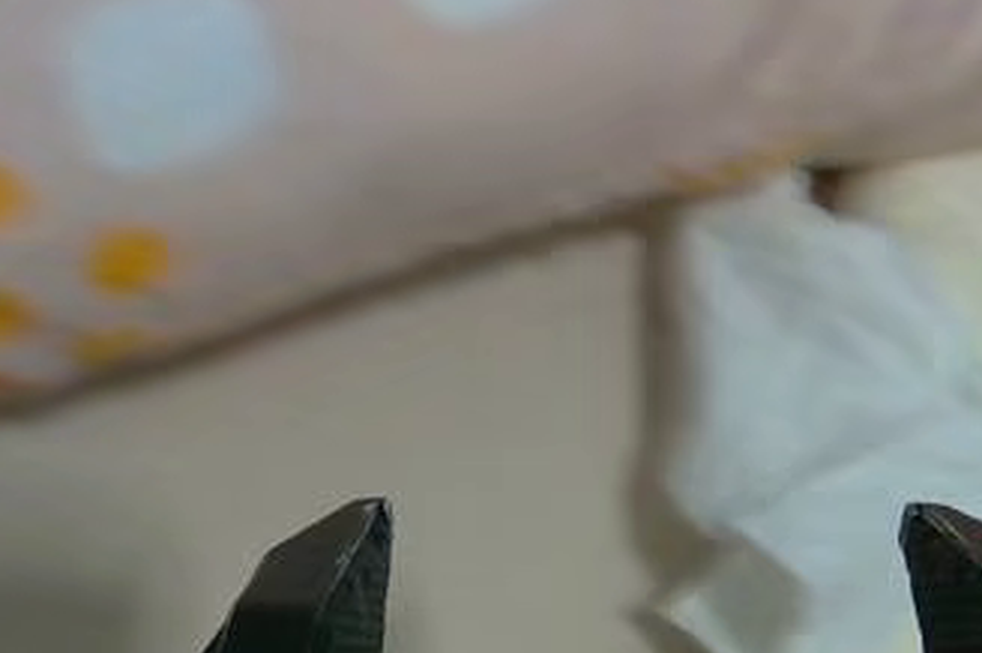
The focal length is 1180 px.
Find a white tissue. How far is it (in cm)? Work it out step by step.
Location: (839, 402)
Edge pixels: (679, 507), (949, 308)
Span in pixels = √((949 − 679)² + (507 − 308)²) = 335 px
Physical span ≈ 9.2 cm
Depth = focal length × physical span ÷ span in pixels = 1180 × 9.2 ÷ 335 = 32.4 cm
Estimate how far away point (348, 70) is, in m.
0.232
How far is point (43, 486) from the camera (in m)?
0.291
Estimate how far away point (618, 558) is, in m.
0.329
